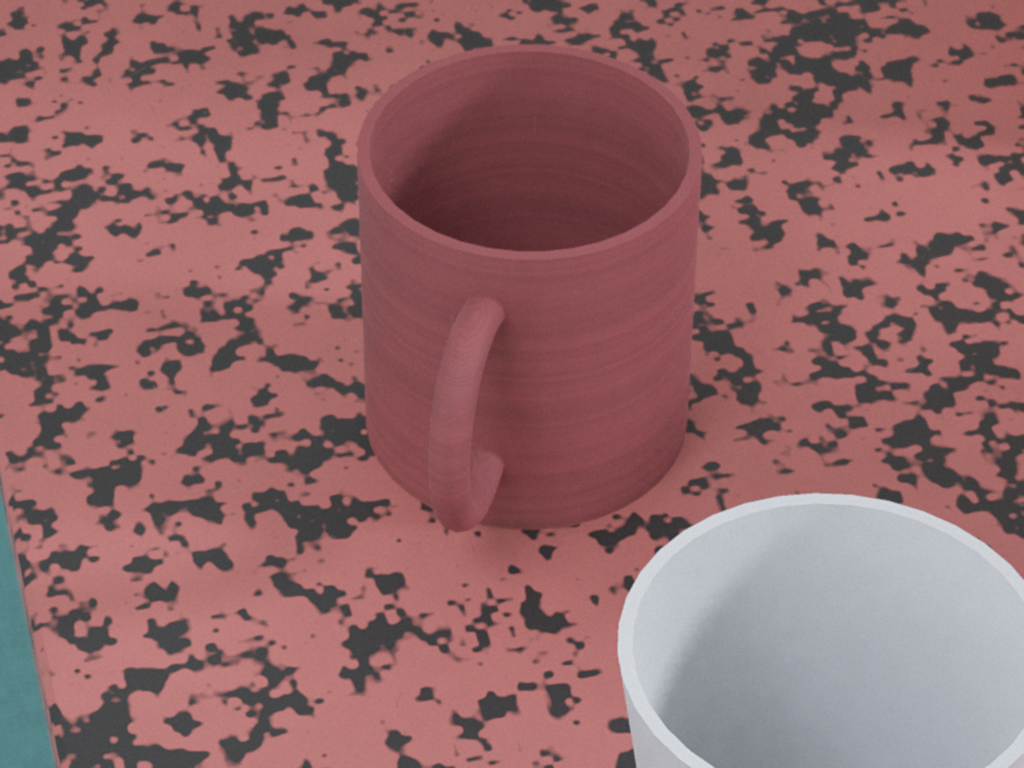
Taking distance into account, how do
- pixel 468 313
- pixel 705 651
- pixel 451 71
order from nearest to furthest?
1. pixel 705 651
2. pixel 468 313
3. pixel 451 71

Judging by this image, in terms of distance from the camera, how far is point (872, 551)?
701mm

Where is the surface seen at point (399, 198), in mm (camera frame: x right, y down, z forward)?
(-29, -47, 833)

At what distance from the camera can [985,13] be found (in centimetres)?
98.8

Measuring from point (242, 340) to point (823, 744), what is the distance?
0.222 meters

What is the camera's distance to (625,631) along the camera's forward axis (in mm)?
668

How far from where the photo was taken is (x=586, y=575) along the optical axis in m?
0.814

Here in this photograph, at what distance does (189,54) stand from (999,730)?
384 mm

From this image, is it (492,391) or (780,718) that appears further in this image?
(492,391)

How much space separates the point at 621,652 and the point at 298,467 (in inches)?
7.73

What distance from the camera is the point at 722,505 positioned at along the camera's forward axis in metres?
0.832

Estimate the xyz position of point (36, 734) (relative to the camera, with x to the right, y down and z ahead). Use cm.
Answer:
(-25.4, 18.7, 175.2)

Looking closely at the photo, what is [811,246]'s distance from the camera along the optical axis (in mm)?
907

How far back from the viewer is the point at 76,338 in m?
0.877

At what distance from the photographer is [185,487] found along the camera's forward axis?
0.836 meters

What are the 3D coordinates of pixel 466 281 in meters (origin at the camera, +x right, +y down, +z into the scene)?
(-0.011, -0.024, 0.773)

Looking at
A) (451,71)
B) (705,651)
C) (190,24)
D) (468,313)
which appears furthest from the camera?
(190,24)

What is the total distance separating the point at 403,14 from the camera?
0.986 m

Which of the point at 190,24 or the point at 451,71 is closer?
the point at 451,71

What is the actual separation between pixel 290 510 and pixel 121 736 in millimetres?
84

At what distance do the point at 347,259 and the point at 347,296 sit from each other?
0.61 inches

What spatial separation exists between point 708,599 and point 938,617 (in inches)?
1.95

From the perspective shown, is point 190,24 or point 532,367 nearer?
point 532,367
